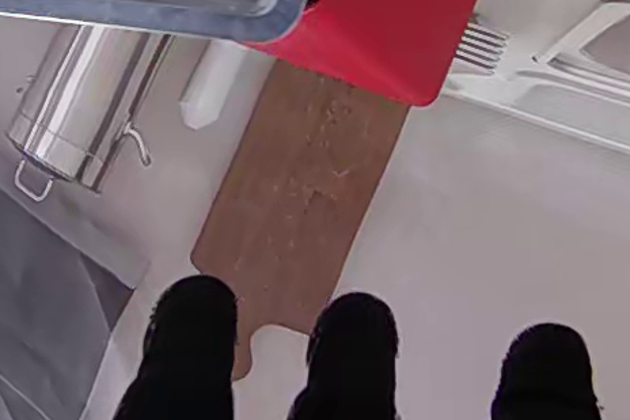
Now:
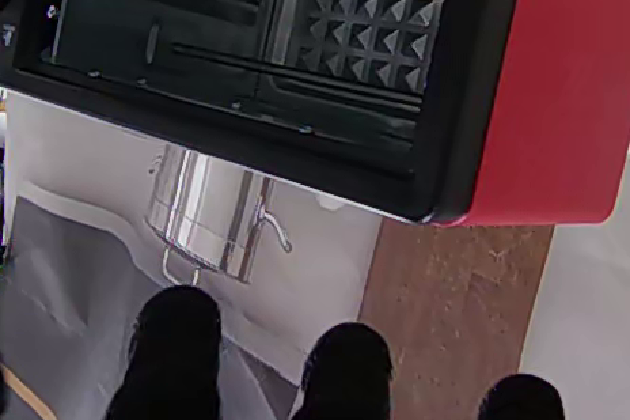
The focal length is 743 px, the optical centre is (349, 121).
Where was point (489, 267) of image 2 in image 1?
[330, 185]
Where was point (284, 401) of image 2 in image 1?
[117, 304]
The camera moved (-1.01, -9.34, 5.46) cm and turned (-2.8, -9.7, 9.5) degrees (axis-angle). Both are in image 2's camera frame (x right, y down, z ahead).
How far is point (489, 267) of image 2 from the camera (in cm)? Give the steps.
In image 1: (330, 185)
Lens distortion: small
Without the rotation = (330, 185) rotated by (2.8, 9.7, -9.5) degrees = (464, 141)
Shift in y = 141 - 267 = -126 px
Pixels from centre = 141 - 121 = 20 px
Depth = (focal length * move down - pixels from centre * move ahead) / shift = (743 * (-9.34) - 20 * 5.46) / (-126) = (-6939.62 - 109.2) / (-126) = -7048.82 / (-126) = 55.9 cm
